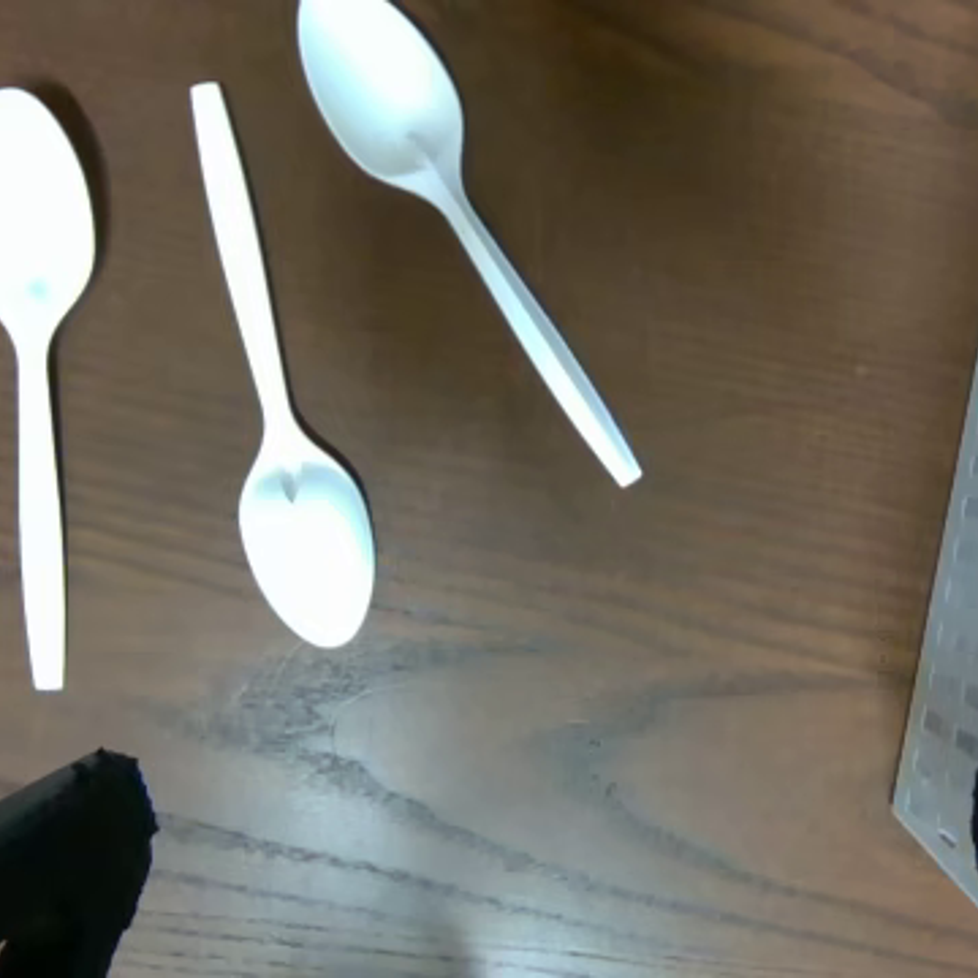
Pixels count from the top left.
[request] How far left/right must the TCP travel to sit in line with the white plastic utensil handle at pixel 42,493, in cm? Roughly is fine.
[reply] 15 cm left
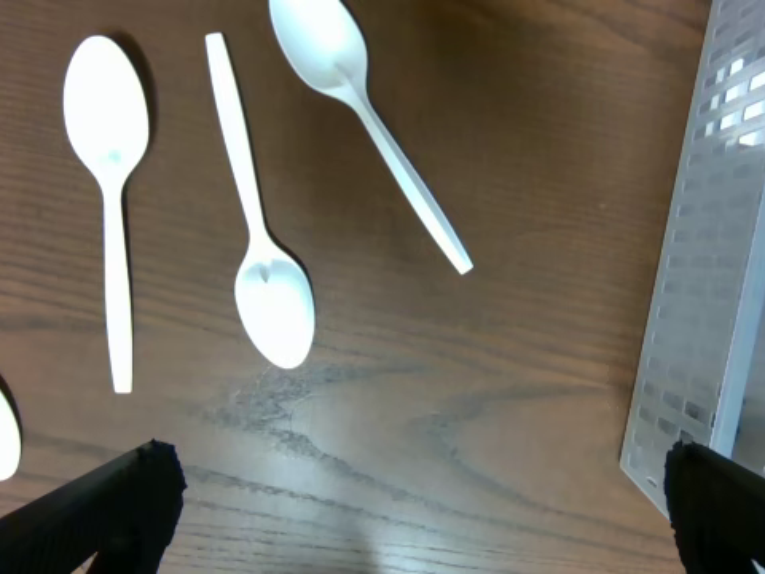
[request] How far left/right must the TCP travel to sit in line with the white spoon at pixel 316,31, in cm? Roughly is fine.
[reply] 5 cm left
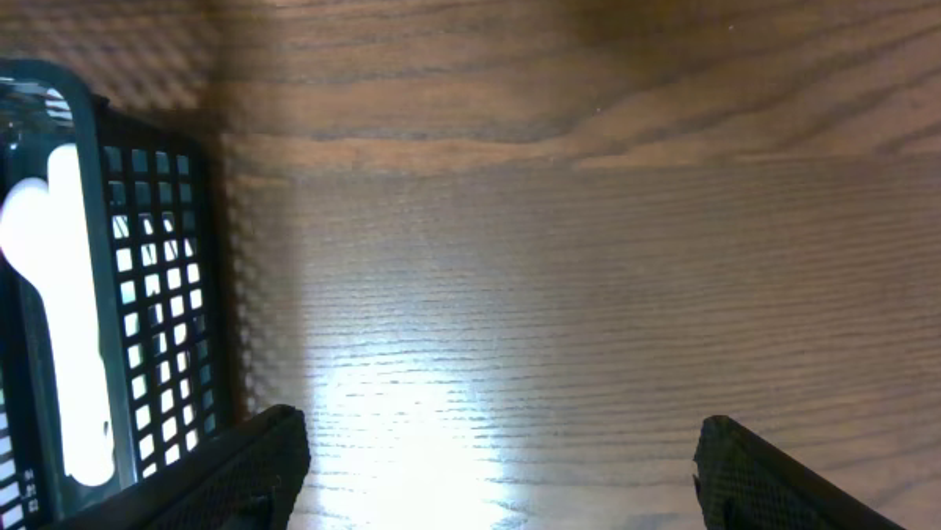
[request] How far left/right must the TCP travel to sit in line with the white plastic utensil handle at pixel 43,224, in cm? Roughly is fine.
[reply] 22 cm left
